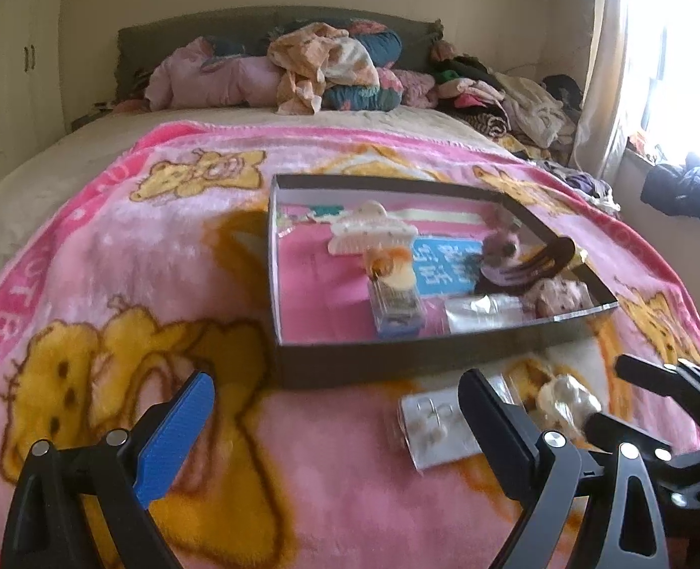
I need to know which is nearer the camera, the pink bear-print blanket seen at column 143, row 282 or the shallow dark box seen at column 441, row 354.
1: the shallow dark box 2: the pink bear-print blanket
Answer:
1
For this image, determine the depth of the surface at column 357, row 191.
1: 34 centimetres 2: 48 centimetres
Answer:
1
Which one is deeper in the image, the surface at column 210, row 470 or the surface at column 388, row 279?
1: the surface at column 388, row 279 2: the surface at column 210, row 470
Answer:
1
How far is the surface at column 165, row 123 from me, looking through this camera?
1: 54 centimetres 2: 34 centimetres
Answer:
1
